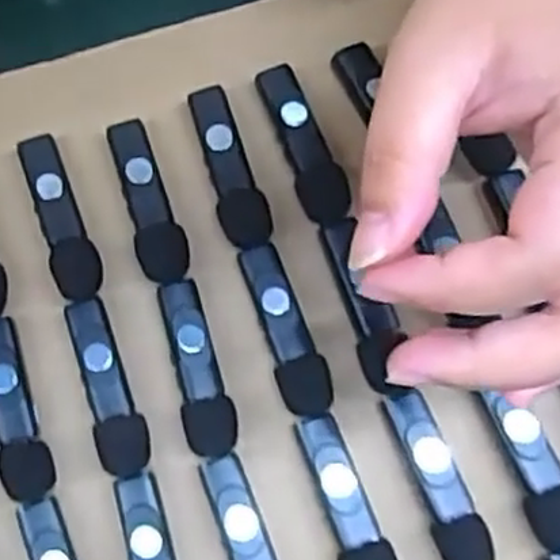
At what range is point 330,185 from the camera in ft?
1.142

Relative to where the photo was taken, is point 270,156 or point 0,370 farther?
point 270,156

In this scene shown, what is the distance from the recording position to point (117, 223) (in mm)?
346

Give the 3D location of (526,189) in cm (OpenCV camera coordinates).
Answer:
(5.5, -2.1, 21.2)

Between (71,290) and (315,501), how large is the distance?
11.7 cm

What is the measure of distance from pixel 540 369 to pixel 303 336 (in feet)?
0.400

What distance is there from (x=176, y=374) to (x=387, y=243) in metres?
0.139

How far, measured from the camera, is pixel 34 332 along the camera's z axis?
1.100ft

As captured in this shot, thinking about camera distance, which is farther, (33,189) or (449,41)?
(33,189)

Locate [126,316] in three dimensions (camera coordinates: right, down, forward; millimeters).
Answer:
(-59, 14, 341)

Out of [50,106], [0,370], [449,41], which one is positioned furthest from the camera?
[50,106]

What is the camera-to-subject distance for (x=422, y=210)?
0.225m

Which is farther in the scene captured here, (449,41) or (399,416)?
(399,416)

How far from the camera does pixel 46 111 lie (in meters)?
0.350

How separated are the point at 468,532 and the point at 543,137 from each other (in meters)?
0.167

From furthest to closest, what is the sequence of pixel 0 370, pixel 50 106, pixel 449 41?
pixel 50 106, pixel 0 370, pixel 449 41

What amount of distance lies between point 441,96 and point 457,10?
24 mm

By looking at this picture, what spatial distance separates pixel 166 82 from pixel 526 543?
0.217 meters

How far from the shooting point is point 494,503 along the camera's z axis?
34.6 centimetres

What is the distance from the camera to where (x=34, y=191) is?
0.334 meters

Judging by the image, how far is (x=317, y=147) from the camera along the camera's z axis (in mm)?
349

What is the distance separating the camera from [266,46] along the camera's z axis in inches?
14.36

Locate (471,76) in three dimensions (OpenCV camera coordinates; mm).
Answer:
(46, -50, 224)
